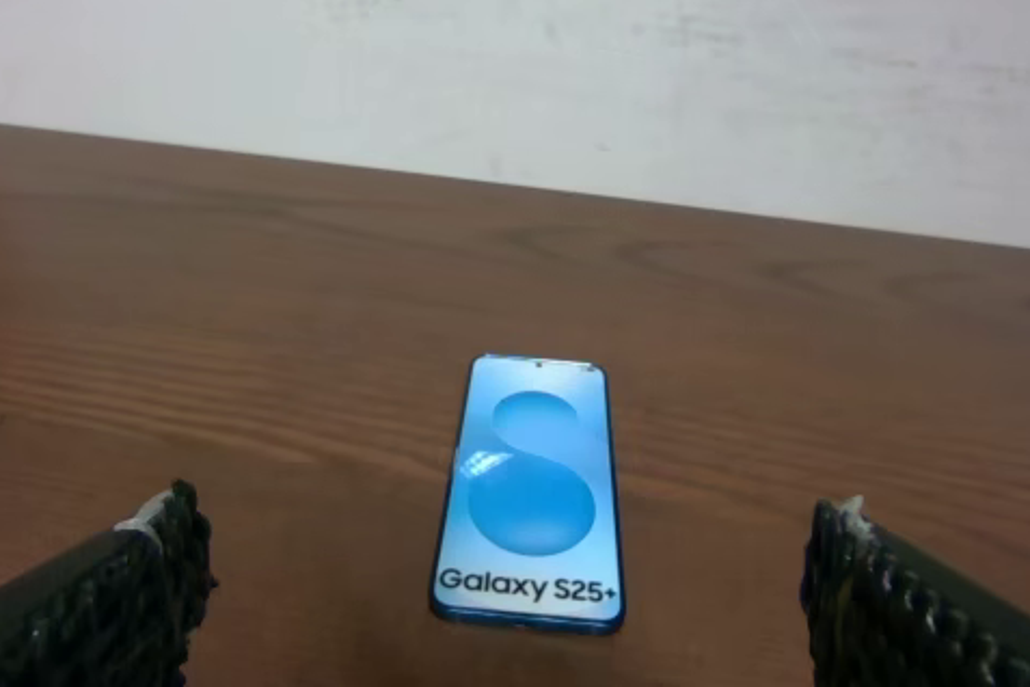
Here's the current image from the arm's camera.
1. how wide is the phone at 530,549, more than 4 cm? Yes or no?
Yes
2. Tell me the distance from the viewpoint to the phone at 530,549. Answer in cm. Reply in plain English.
28.3 cm or so.
